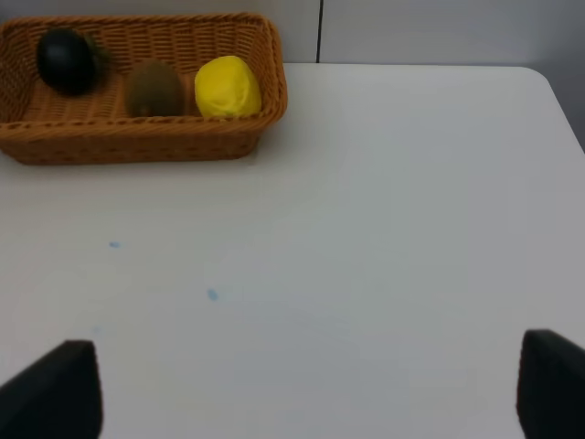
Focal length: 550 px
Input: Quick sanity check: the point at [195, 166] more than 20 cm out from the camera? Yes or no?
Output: yes
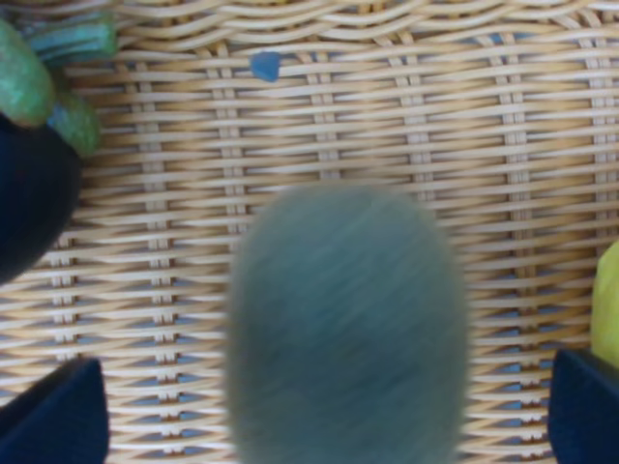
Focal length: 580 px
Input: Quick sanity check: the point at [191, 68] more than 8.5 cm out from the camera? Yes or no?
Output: yes
